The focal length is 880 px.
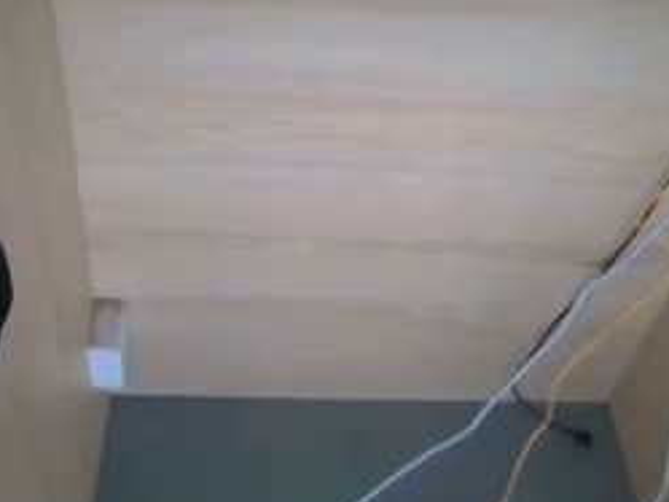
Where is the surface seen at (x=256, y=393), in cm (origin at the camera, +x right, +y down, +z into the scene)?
(-10.7, 20.1, 126.5)

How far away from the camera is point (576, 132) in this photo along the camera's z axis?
38.63 inches

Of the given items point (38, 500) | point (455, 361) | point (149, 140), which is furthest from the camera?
point (455, 361)

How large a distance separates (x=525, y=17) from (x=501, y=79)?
0.068 metres

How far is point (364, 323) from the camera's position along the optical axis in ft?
3.849

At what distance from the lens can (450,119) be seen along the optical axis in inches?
37.77

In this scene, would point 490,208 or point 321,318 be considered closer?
point 490,208

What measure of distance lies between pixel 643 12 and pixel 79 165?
58.5cm

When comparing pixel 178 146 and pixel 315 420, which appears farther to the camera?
pixel 315 420

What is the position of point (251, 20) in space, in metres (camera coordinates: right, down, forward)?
(-0.077, -0.216, 0.865)

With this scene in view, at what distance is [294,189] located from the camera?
101.2 centimetres

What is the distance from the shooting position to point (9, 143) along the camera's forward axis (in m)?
0.685

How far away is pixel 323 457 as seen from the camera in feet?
3.995

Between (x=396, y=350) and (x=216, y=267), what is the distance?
0.929 ft

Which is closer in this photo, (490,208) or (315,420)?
(490,208)

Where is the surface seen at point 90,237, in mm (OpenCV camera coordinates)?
(-280, -15, 1043)

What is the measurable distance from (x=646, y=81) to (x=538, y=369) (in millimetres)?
463

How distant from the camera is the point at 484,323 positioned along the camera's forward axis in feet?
3.892

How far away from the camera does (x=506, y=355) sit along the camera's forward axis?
1.235m

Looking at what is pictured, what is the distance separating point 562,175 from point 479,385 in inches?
14.92

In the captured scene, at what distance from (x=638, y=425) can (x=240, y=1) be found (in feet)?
2.556

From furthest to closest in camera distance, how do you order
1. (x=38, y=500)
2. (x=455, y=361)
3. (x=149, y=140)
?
(x=455, y=361)
(x=149, y=140)
(x=38, y=500)

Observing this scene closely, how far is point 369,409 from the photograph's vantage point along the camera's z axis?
127.5 centimetres
